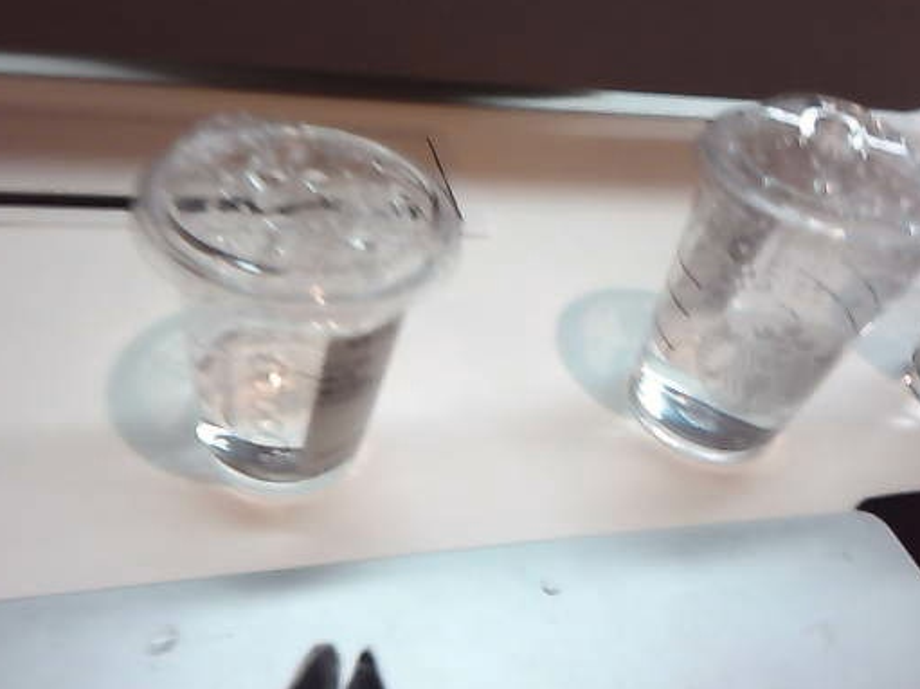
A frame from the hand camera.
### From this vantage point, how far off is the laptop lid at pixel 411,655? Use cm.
23.3 cm.

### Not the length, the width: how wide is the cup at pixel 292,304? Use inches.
3.2 in.

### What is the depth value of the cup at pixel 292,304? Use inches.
8.7 in.

